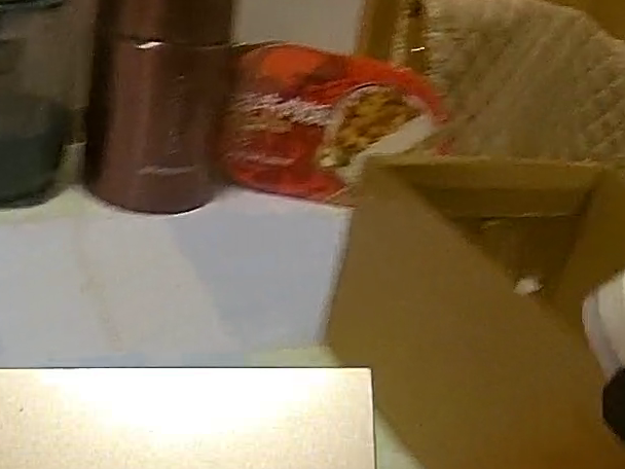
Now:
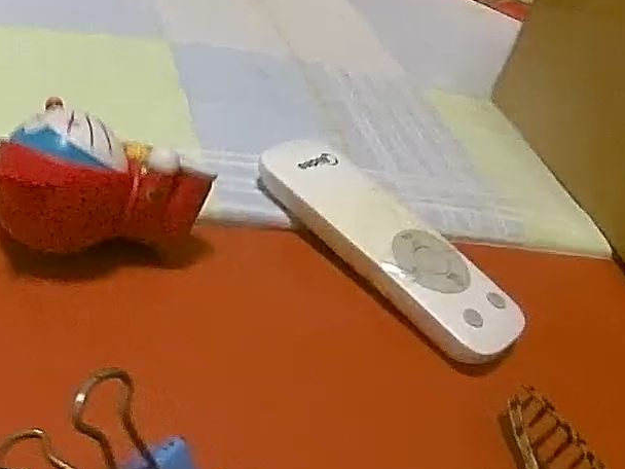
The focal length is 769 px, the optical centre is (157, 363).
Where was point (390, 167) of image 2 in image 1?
out of view
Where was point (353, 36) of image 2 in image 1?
[184, 308]
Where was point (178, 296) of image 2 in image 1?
out of view
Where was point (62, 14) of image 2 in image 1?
out of view
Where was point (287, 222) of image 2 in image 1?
out of view
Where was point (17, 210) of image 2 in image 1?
out of view
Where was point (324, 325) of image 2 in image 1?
out of view
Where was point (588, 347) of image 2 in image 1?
out of view
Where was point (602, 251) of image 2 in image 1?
out of view
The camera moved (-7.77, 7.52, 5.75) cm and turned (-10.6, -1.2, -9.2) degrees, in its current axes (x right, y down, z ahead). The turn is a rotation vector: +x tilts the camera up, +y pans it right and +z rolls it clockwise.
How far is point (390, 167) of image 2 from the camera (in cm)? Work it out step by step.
In image 1: out of view, so can't triangulate
Depth by eye ≈ 32.5 cm
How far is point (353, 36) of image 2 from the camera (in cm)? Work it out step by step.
In image 1: (184, 308)
Lens distortion: too large to triangulate
Depth by eye ≈ 42.3 cm
